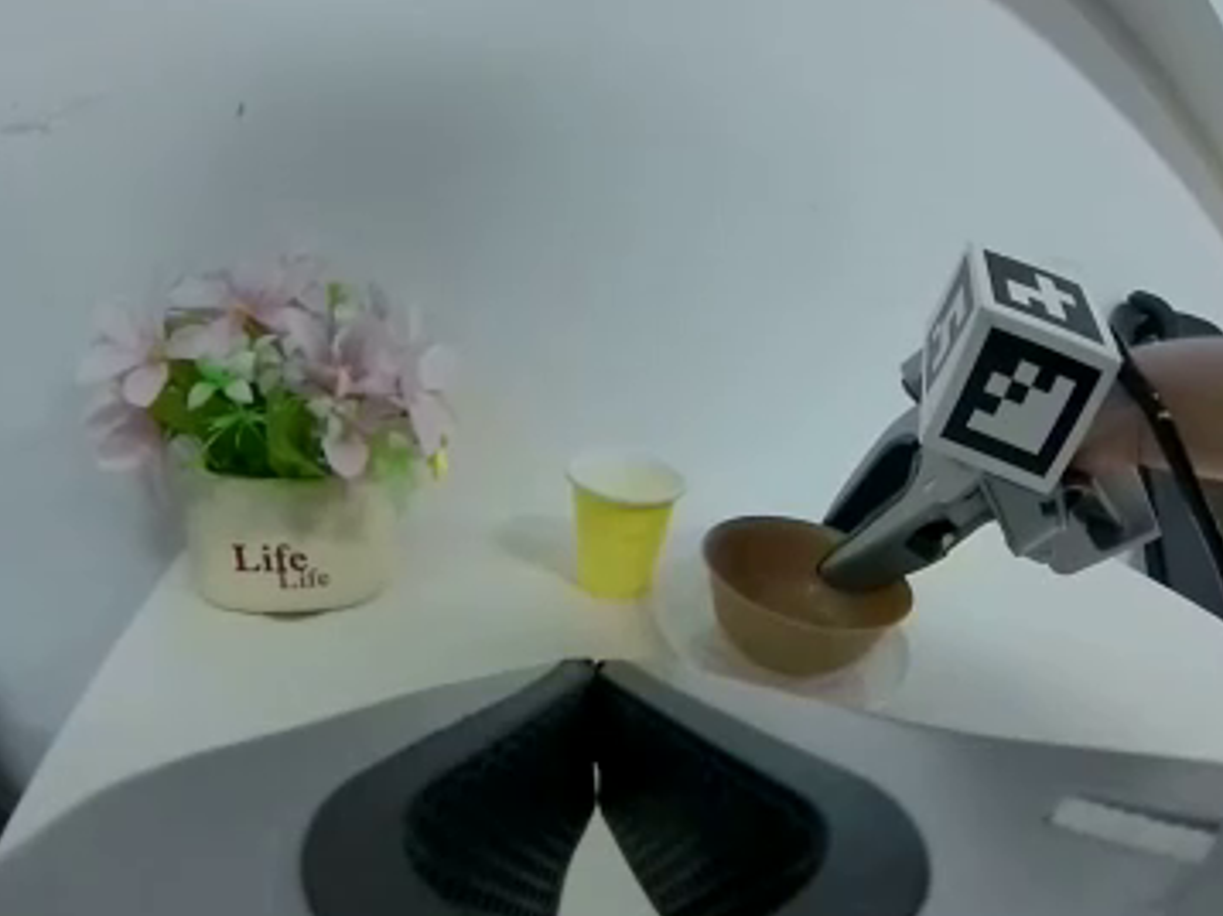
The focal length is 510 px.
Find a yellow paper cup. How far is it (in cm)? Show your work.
Location: (623, 524)
Edges: (575, 528), (667, 528)
Apparent size = 667 − 575 = 92 px
Actual size ≈ 5.5 cm
Distance from the camera = focal length × actual size ÷ apparent size = 510 × 5.5 ÷ 92 = 30.5 cm
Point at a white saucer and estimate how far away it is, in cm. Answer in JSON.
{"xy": [900, 657], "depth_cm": 27.2}
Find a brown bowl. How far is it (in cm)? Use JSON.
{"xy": [790, 586], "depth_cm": 29.5}
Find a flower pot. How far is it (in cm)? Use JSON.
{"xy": [281, 469], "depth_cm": 23.4}
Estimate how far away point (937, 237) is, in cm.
45.0
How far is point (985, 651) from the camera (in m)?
0.276
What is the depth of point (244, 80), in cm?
26.5
